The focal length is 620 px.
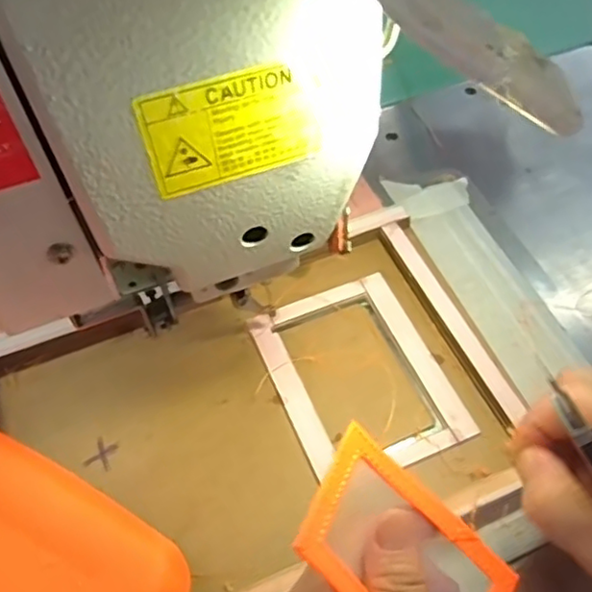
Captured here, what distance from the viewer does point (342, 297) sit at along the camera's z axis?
15.49 inches

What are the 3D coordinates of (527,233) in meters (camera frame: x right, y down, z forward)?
(0.158, -0.043, 0.420)

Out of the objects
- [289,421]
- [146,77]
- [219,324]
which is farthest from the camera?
[219,324]

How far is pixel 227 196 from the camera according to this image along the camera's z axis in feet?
0.757

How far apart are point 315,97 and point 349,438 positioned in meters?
0.128

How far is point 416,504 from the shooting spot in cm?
25.0

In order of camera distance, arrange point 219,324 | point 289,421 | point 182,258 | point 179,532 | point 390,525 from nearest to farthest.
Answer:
point 390,525
point 182,258
point 179,532
point 289,421
point 219,324

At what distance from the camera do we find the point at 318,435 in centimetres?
34.1

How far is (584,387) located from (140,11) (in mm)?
206

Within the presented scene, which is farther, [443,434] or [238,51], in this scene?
[443,434]

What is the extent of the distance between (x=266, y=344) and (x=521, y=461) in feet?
0.563

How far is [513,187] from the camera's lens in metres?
0.441

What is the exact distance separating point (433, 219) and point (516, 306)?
87 mm

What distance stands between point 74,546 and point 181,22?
22.9 cm

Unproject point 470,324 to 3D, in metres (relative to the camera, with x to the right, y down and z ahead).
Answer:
(0.106, 0.017, 0.371)

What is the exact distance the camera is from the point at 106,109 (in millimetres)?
191

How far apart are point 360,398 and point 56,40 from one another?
24.1cm

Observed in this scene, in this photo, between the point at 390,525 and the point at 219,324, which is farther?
the point at 219,324

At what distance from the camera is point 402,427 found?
0.342 m

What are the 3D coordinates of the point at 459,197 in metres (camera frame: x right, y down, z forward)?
(0.116, -0.069, 0.442)

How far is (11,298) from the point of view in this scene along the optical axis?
23.9cm

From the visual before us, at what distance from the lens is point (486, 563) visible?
25.3 cm
